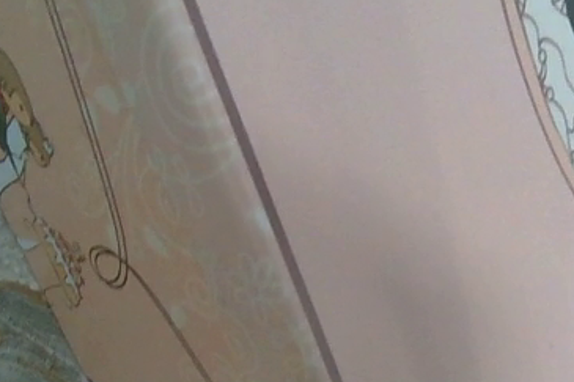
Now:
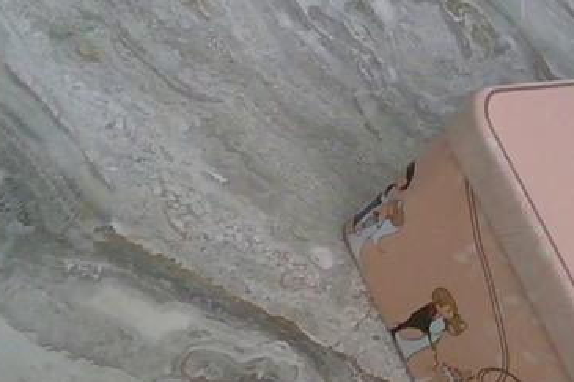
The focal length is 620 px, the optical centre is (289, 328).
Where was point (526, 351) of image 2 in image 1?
[147, 228]
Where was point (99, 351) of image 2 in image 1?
out of view
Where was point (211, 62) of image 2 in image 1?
out of view
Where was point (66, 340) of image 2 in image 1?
out of view
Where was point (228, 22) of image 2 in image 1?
out of view
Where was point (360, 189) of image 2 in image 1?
out of view
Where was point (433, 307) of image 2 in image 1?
out of view
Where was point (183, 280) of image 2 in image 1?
out of view
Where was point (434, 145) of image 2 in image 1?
out of view
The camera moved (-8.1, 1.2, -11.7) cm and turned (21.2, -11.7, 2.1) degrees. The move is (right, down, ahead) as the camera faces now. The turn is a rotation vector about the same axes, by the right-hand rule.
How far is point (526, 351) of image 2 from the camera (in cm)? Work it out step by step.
Same point in image 1: (147, 228)
Lens distortion: small
Without the rotation = (147, 228) rotated by (-21.2, 11.7, -2.1) degrees = (277, 463)
Shift in x = 277 - 526 = -249 px
Pixels from centre = 277 - 289 = -12 px
Depth = (focal length * move right - pixels from centre * move ahead) / shift = (620 * (-8.1) - (-12) * (-11.7)) / (-249) = (-5022 - 140.4) / (-249) = -5162.4 / (-249) = 20.7 cm
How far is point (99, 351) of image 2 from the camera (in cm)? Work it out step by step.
Same point in image 1: out of view, so can't triangulate
Depth ≈ 19.9 cm
